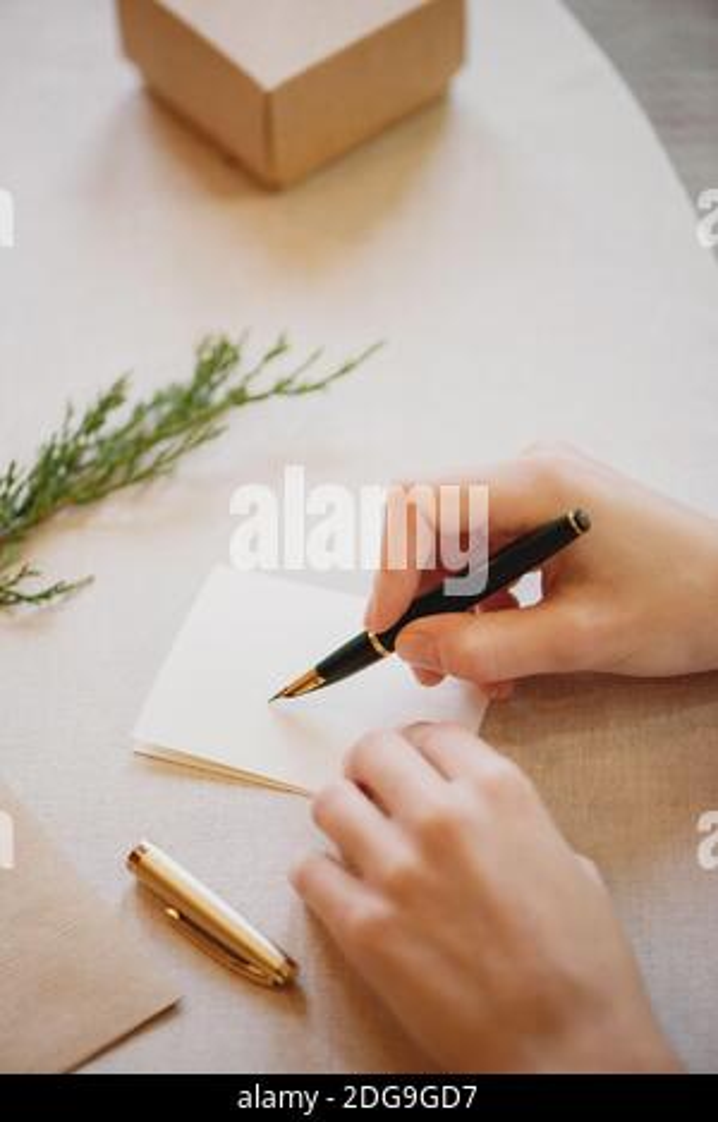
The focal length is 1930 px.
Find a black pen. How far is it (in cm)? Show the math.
Pixel: (446, 601)
Endpoints: (271, 699), (587, 517)
Size in pixels = √((587 - 271)² + (699 - 517)²) = 365 px
Physical size ≈ 11.6 cm
Distance = focal length · physical size / size in pixels = 1930 · 11.6 / 365 = 61.3 cm
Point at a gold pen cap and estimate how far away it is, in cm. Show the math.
Pixel: (211, 919)
Endpoints: (130, 852), (286, 984)
Size in pixels = √((286 - 130)² + (984 - 852)²) = 204 px
Physical size ≈ 6.3 cm
Distance = focal length · physical size / size in pixels = 1930 · 6.3 / 204 = 59.6 cm
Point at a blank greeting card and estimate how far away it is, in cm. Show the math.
Pixel: (257, 666)
Endpoints: (156, 680), (482, 697)
Size in pixels = √((482 - 156)² + (697 - 680)²) = 326 px
Physical size ≈ 11.0 cm
Distance = focal length · physical size / size in pixels = 1930 · 11.0 / 326 = 65.1 cm
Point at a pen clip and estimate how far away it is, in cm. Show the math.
Pixel: (223, 950)
Endpoints: (166, 912), (283, 984)
Size in pixels = √((283 - 166)² + (984 - 912)²) = 137 px
Physical size ≈ 4.2 cm
Distance = focal length · physical size / size in pixels = 1930 · 4.2 / 137 = 59.2 cm
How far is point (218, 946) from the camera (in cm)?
59.7
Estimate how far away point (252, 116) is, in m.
0.74
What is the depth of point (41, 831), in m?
0.62
